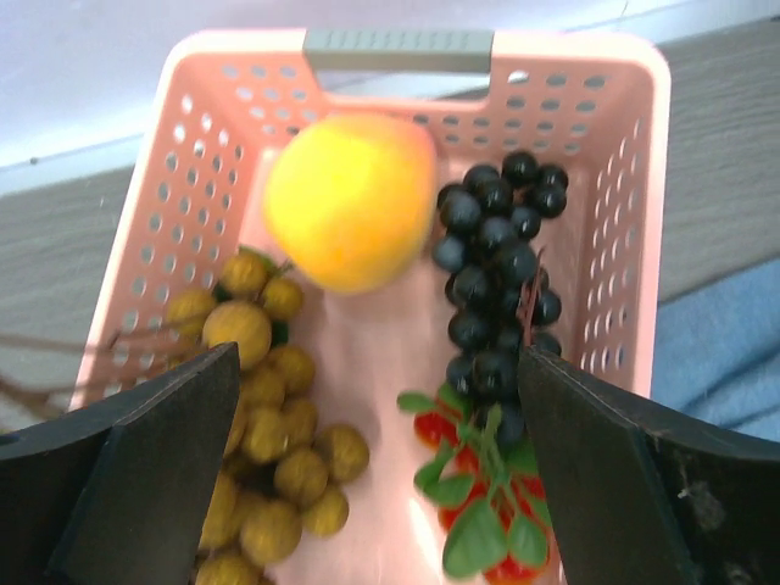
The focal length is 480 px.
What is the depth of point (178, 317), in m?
0.206
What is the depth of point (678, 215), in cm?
24.1
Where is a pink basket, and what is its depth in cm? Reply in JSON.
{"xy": [580, 98], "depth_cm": 19.3}
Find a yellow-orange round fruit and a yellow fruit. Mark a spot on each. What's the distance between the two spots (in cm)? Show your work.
Yellow-orange round fruit: pixel (350, 188), depth ≈ 19.0 cm
Yellow fruit: pixel (239, 322), depth ≈ 18.8 cm
Gap in the image plane ≈ 6.9 cm
Depth gap = 19.0 − 18.8 = 0.2 cm
Distance = √(gap in the image plane² + depth gap²) = √(6.9² + 0.2²) = 6.9 cm
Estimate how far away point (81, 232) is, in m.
0.304
